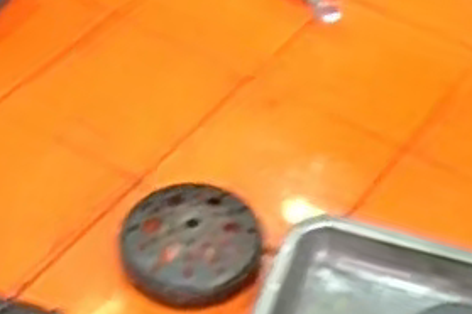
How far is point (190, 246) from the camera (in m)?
0.951
